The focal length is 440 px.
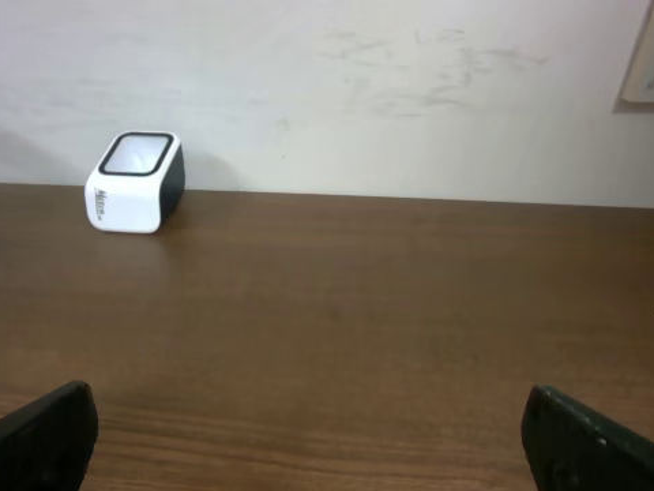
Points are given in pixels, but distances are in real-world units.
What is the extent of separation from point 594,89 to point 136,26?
570mm

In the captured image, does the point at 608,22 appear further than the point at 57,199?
No

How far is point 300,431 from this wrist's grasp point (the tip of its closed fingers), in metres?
0.211

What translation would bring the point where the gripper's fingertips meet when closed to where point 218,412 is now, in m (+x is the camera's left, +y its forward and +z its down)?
(0.070, 0.203, 0.079)

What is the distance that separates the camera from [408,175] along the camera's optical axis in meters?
0.616

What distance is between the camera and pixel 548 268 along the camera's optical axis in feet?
1.569

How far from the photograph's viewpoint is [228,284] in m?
0.430

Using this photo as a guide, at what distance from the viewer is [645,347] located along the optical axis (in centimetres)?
37.6

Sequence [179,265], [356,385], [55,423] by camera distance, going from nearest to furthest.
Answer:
[55,423] → [356,385] → [179,265]

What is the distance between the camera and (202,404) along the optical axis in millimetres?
303

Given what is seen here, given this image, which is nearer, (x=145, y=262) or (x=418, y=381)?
(x=418, y=381)

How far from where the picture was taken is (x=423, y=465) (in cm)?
27.1

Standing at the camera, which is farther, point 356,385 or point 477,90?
point 477,90

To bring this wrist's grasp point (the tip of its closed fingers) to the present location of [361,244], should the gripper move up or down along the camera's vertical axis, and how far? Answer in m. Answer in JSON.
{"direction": "up", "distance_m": 0.035}

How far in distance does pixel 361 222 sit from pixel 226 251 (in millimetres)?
174

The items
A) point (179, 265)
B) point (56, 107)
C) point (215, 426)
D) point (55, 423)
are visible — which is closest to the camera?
point (55, 423)

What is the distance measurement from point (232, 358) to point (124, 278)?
0.165m

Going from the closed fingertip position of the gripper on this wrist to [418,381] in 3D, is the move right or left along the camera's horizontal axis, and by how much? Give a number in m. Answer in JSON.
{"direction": "right", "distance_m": 0.072}

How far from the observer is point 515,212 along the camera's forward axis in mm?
602

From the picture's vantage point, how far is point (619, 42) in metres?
0.526

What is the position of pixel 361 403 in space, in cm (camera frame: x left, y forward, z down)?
(-2.4, 31.1, 11.0)

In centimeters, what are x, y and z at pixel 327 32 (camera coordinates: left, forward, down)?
(0.0, 53.1, -25.7)

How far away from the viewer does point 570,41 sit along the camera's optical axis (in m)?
0.528

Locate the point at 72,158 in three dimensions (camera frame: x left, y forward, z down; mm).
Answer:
(370, 623, -126)

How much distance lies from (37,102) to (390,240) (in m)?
0.512

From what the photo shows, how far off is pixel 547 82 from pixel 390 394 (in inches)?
17.53

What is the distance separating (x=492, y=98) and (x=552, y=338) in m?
0.321
